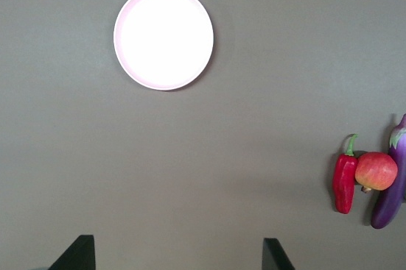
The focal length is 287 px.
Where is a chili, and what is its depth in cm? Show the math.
Position in the image: (344, 180)
Opposite edges: (340, 212), (348, 143)
Span in pixels = √((348 - 340)² + (212 - 143)²) = 69 px
True span ≈ 15.2 cm
Distance from the camera = focal length × true span / span in pixels = 287 × 15.2 / 69 = 63.2 cm
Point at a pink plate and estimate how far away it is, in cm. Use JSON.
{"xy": [163, 37], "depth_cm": 57.8}
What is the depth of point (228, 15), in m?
0.571
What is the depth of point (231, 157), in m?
0.625
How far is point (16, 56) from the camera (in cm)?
60.0
